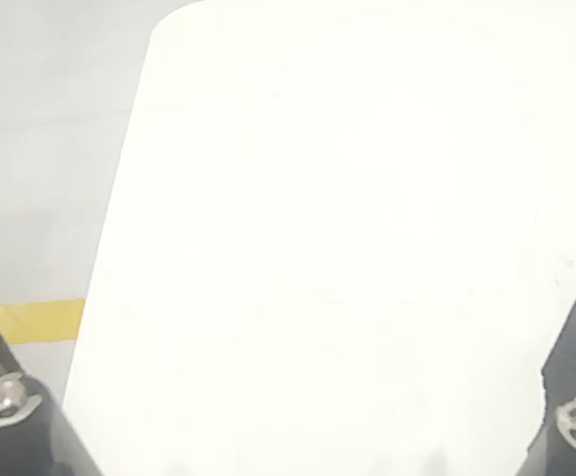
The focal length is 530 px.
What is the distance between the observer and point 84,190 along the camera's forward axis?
1.469 meters

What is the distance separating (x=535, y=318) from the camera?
283mm

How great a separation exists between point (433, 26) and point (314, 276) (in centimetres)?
26.5

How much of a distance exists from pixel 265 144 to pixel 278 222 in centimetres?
7.5

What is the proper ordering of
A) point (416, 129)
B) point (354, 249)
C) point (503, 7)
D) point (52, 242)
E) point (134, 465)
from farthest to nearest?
point (52, 242) → point (503, 7) → point (416, 129) → point (354, 249) → point (134, 465)

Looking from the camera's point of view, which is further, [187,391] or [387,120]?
[387,120]

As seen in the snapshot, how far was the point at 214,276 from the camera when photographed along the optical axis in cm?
33.9

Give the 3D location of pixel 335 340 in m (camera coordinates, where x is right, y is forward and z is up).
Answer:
(0.027, 0.299, -0.058)

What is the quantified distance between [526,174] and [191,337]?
0.775ft

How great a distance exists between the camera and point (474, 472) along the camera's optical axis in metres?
0.245

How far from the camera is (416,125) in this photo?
385 millimetres

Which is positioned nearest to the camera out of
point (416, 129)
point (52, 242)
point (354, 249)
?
point (354, 249)

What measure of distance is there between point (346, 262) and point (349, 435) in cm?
10.5

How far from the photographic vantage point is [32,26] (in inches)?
79.86

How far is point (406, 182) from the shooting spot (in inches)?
13.98

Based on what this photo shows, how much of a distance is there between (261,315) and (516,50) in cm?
29.3

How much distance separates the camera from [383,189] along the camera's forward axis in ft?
1.165

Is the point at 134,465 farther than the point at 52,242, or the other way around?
the point at 52,242

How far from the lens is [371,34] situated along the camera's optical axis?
0.462 m

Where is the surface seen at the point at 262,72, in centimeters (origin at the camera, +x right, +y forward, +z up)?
(-2.1, 45.5, 13.9)

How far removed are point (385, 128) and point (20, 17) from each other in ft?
7.106

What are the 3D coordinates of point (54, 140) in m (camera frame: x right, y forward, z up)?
(-0.696, 1.611, 0.292)

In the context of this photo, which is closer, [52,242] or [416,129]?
[416,129]
